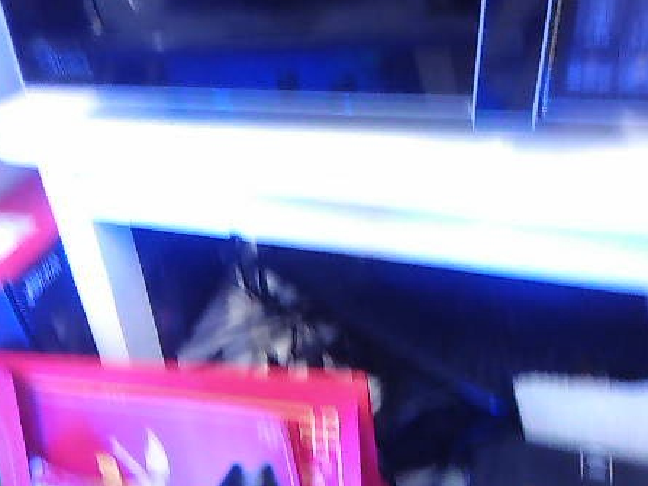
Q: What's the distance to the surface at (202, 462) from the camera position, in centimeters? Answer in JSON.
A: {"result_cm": 56.5}
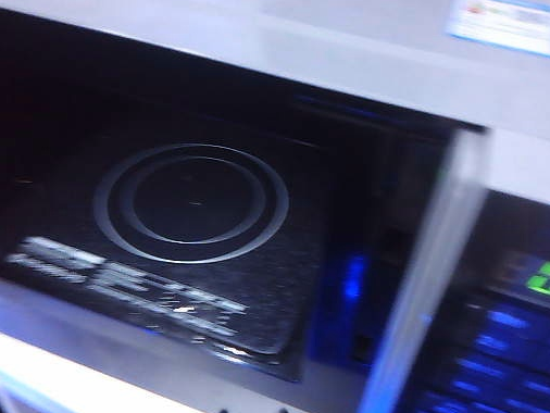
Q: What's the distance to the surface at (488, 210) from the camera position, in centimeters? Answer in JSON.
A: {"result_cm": 14.1}
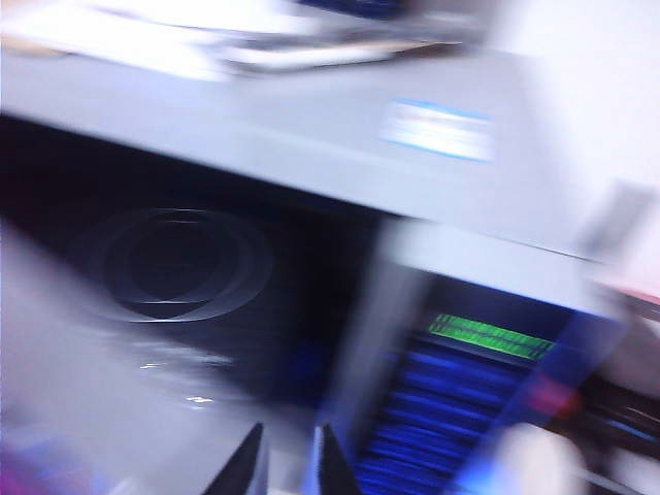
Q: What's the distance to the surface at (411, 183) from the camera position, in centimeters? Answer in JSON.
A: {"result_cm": 22.2}
